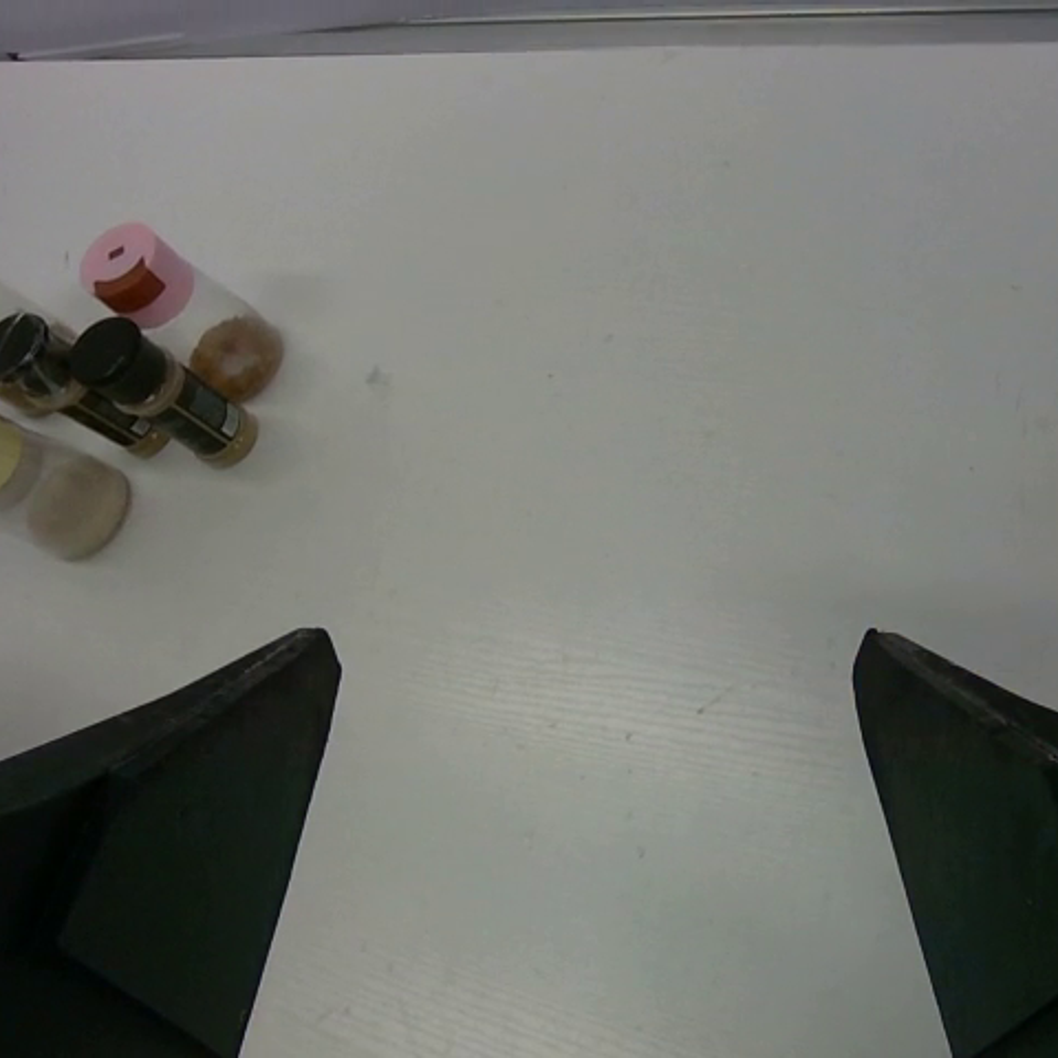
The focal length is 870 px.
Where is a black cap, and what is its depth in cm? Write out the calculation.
Location: (115, 362)
Opposite edges: (81, 335), (159, 387)
Apparent size = sqrt((159 - 81)**2 + (387 - 335)**2) = 94 px
Physical size ~ 4.6 cm
Distance = focal length * physical size / apparent size = 870 * 4.6 / 94 = 42.6 cm
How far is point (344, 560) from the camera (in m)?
0.47
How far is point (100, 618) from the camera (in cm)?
49.9
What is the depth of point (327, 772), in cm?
43.1
